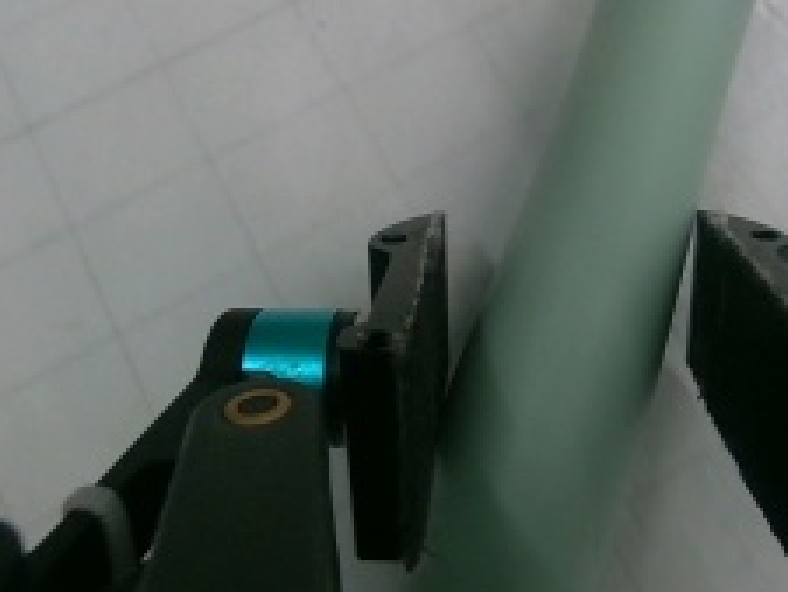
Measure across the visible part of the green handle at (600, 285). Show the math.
True size ≈ 1.9 cm
Opposite edges: (505, 257), (669, 305)
Size in pixels = √((669 - 505)² + (305 - 257)²) = 171 px
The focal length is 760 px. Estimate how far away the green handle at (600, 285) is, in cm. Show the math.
Depth = focal length × true size / size in pixels = 760 × 1.9 / 171 = 8.4 cm
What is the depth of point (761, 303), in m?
0.075
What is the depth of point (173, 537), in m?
0.050
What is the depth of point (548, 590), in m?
0.074
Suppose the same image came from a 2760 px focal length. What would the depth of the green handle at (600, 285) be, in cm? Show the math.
Depth = focal length × true size / size in pixels = 2760 × 1.9 / 171 = 30.7 cm
